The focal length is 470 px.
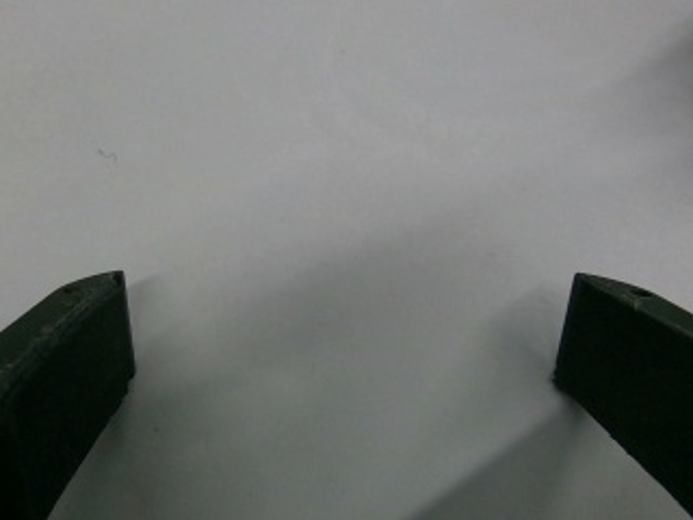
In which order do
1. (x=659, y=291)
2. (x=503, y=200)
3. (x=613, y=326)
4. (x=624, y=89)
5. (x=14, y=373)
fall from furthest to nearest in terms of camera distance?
(x=624, y=89), (x=503, y=200), (x=659, y=291), (x=613, y=326), (x=14, y=373)

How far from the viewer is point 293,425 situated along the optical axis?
0.319 feet

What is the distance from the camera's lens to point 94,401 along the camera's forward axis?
0.072 meters

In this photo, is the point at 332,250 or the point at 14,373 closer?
the point at 14,373

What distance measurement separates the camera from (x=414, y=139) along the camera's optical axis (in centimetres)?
13.2

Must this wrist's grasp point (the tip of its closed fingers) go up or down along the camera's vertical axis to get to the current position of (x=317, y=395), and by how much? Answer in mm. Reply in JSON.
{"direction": "down", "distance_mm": 22}

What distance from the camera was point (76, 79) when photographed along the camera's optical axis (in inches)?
5.37

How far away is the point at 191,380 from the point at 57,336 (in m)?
0.041

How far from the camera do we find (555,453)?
0.086m

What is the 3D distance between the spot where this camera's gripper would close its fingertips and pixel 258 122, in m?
0.049

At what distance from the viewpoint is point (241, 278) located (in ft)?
0.332

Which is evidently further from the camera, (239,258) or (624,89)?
(624,89)

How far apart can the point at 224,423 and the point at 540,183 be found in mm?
99

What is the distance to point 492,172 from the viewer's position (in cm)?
12.9

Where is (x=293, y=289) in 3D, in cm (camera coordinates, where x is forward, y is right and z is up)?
(10.4, -1.2, -0.7)

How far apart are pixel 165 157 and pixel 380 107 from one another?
0.204 feet

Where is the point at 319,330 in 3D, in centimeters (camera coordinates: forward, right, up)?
(10.4, -0.6, -1.6)

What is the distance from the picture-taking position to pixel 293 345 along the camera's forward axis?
0.342ft

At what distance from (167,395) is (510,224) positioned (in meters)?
0.085

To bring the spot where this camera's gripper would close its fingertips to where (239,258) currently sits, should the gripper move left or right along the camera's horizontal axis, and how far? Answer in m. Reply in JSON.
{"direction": "left", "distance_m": 0.023}

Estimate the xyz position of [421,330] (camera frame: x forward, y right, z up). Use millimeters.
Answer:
(108, 16, -16)

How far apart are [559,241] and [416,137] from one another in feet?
0.158

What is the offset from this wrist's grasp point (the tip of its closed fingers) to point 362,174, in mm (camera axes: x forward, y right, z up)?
(13, 4, 29)

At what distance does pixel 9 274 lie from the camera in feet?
0.306

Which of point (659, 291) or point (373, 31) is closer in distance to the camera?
point (659, 291)

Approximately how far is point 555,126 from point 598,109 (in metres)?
0.015

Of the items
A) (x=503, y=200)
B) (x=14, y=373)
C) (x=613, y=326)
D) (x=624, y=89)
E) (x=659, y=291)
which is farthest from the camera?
(x=624, y=89)
